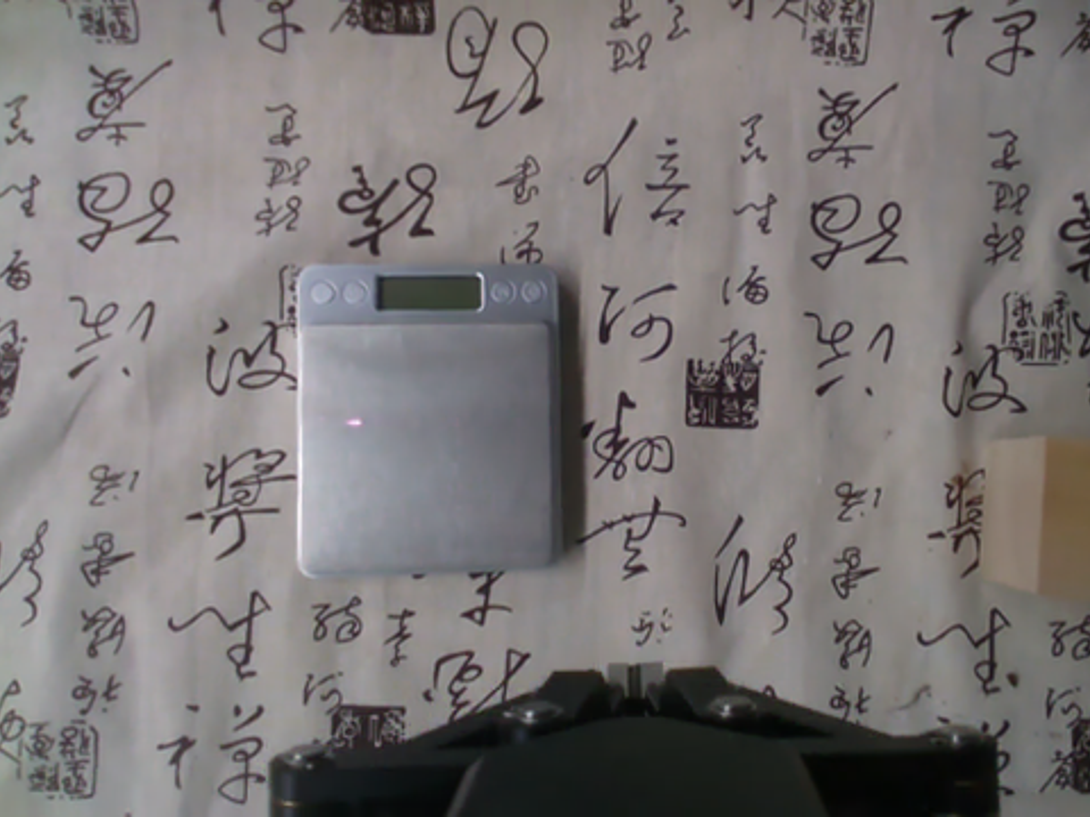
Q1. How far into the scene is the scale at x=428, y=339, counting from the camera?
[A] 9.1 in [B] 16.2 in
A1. B

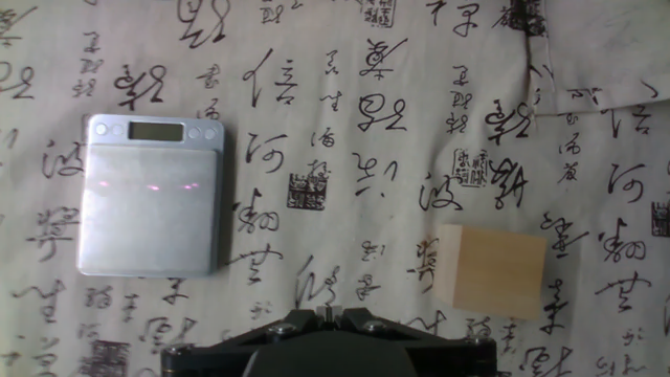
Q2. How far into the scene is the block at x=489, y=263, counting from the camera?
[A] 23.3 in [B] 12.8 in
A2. B

